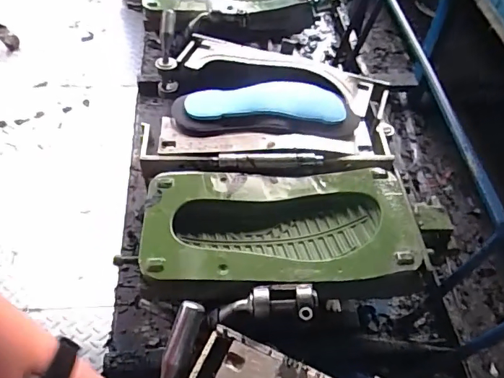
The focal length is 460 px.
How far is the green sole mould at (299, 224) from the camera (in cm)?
59.4
